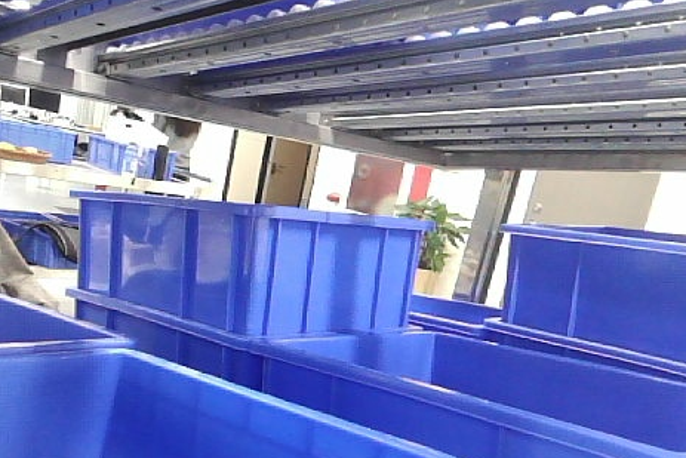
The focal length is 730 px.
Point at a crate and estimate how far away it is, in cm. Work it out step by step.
Position in the image: (251, 270)
Edge pixels: (240, 333), (251, 204)
Size in the image = √((251 - 240)² + (333 - 204)²) = 129 px
Actual size ≈ 15.1 cm
Depth = focal length · actual size / size in the image = 730 · 15.1 / 129 = 85.4 cm
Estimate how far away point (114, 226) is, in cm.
102.3
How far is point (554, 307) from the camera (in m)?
1.054
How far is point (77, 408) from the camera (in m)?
0.665
